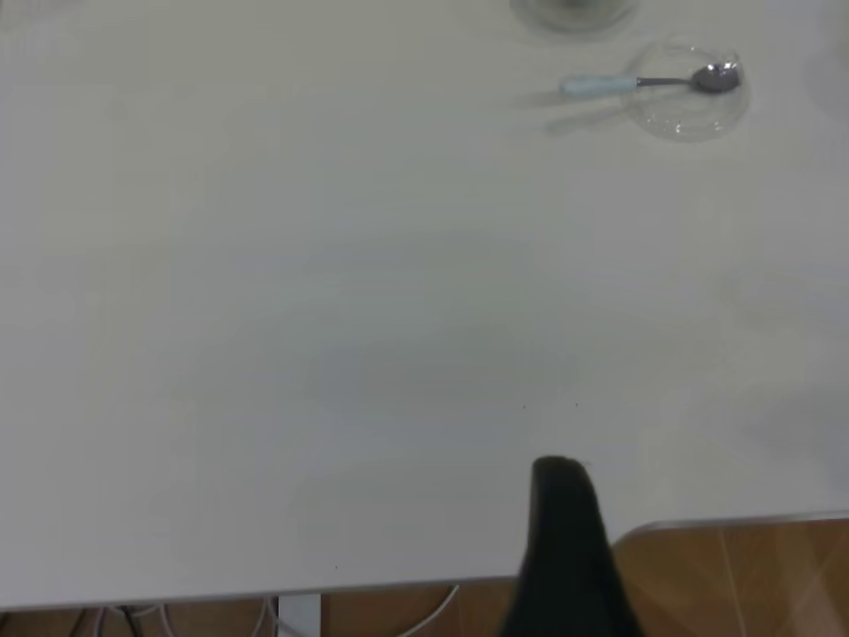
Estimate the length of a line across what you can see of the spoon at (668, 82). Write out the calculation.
Physical size ~ 12.8 cm
Edge pixels: (560, 92), (740, 76)
Apparent size = sqrt((740 - 560)**2 + (92 - 76)**2) = 181 px
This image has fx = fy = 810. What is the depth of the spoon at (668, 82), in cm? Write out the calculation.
Depth = focal length * physical size / apparent size = 810 * 12.8 / 181 = 57.3 cm
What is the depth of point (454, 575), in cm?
45.0
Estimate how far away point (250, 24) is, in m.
0.62
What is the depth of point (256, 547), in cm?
45.8
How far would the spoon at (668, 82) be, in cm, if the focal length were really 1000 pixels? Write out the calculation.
Depth = focal length * physical size / apparent size = 1000 * 12.8 / 181 = 70.7 cm
